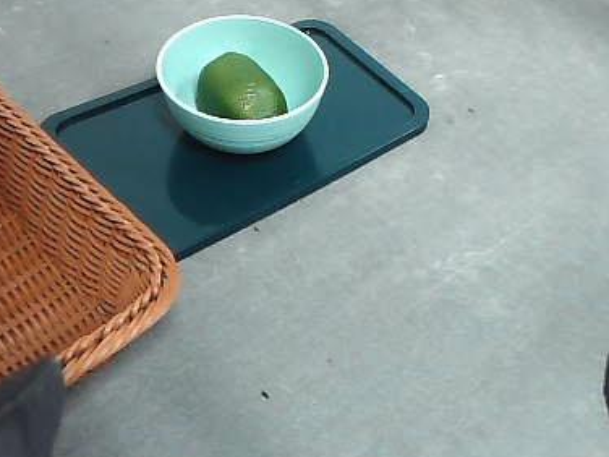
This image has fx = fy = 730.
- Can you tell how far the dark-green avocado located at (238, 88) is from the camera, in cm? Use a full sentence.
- The camera is separated from the dark-green avocado located at (238, 88) by 52.8 cm.
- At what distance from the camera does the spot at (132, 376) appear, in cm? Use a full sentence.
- From where the picture was taken, the spot at (132, 376) is about 42.8 cm away.
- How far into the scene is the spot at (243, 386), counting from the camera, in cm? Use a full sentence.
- The camera sees the spot at (243, 386) at a depth of 42.8 cm.
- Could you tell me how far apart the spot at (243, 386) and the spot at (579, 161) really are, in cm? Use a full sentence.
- Measured in 3D, the distance from the spot at (243, 386) to the spot at (579, 161) is 31.7 cm.
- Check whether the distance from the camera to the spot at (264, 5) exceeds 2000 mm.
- no
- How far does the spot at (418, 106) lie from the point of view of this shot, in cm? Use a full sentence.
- The spot at (418, 106) has a depth from the camera of 58.9 cm.
